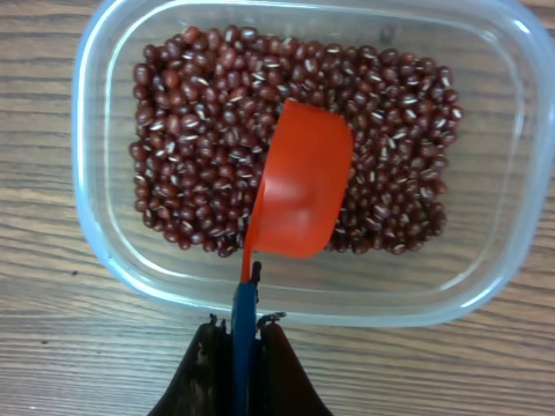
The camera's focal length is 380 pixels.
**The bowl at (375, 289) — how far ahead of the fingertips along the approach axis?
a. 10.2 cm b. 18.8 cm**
a.

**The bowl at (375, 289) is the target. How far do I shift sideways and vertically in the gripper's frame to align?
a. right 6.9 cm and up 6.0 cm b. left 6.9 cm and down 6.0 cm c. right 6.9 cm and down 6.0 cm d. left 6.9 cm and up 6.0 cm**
c.

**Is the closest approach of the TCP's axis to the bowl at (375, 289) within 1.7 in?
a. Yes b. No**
b.

